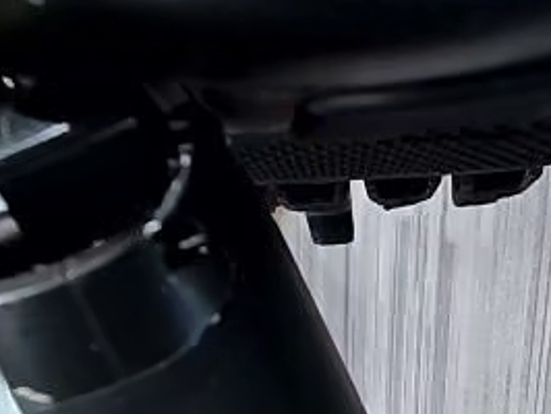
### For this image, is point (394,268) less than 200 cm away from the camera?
Yes.

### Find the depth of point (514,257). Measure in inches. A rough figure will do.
29 in.

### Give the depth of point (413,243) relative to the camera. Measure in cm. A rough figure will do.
89 cm.

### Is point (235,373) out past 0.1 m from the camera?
No.

